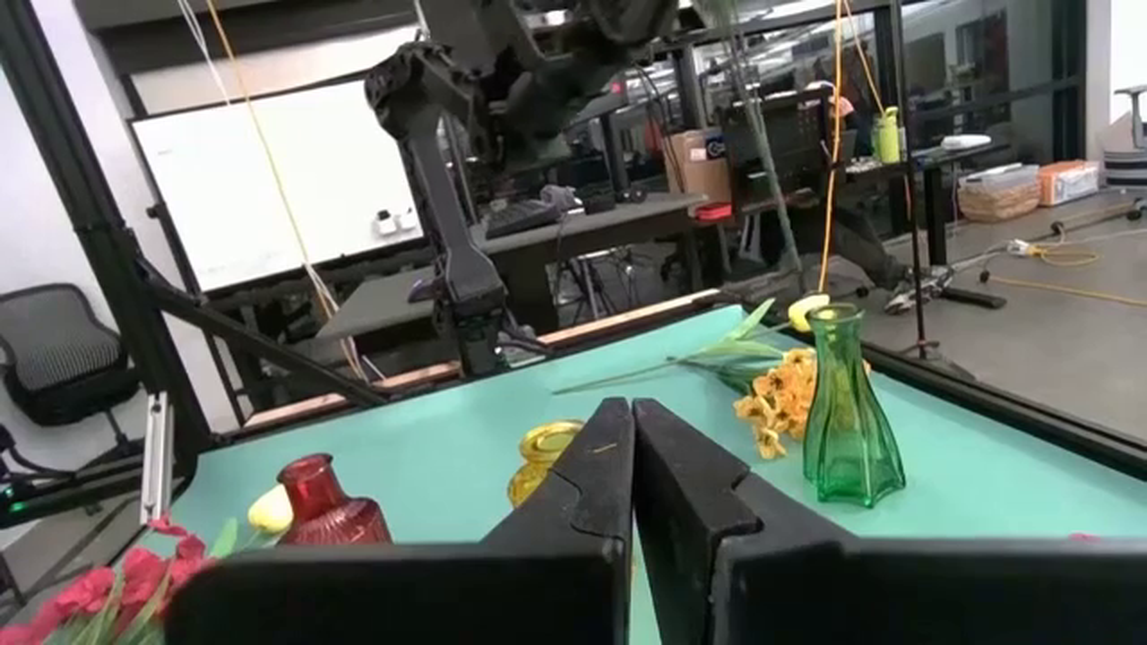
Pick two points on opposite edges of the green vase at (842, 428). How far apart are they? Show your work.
True size ~ 13.1 cm
Endpoints: (812, 311), (862, 503)
Apparent size = sqrt((862 - 812)**2 + (503 - 311)**2) = 198 px
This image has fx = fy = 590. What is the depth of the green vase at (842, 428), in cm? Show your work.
Distance = focal length * true size / apparent size = 590 * 13.1 / 198 = 39.0 cm
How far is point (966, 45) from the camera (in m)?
3.610
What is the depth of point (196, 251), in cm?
321.6
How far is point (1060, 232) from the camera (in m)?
3.371
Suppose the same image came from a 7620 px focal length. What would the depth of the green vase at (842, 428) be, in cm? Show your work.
Distance = focal length * true size / apparent size = 7620 * 13.1 / 198 = 504.2 cm
